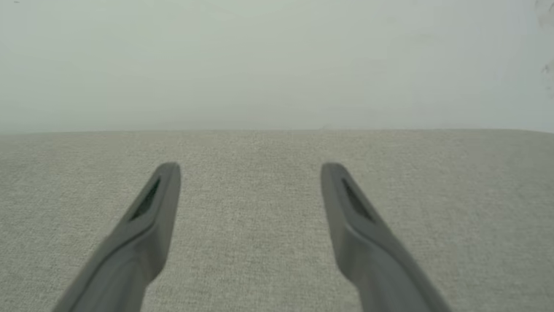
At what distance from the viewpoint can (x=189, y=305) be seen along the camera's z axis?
0.775ft

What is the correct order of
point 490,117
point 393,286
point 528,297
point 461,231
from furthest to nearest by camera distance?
point 490,117 → point 461,231 → point 528,297 → point 393,286

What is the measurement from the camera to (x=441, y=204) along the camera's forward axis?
323 millimetres

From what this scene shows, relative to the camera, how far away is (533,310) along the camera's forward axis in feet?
0.781

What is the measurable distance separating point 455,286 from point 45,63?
68.1 centimetres

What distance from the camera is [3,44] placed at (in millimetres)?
575

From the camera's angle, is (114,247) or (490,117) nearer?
(114,247)

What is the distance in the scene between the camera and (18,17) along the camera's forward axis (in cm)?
55.0

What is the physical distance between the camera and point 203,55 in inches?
22.64

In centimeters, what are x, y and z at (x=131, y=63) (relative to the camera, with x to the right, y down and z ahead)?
(-25.0, -15.9, 58.7)

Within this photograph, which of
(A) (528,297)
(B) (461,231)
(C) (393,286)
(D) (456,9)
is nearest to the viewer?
(C) (393,286)

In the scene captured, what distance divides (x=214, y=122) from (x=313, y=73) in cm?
19.3

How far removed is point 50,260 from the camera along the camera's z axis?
26.8 centimetres

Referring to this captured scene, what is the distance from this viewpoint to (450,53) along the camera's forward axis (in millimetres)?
563

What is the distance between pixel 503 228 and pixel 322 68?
0.363m

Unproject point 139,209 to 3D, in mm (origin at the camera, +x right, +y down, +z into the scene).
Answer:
(-35, 14, 88)

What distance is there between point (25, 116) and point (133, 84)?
247 millimetres

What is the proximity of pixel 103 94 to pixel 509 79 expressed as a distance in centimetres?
67.9

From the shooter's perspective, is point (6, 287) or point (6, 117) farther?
point (6, 117)

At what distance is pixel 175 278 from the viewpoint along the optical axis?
254 mm

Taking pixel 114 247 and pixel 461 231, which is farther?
pixel 461 231

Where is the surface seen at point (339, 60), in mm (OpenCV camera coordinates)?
(98, -152, 575)
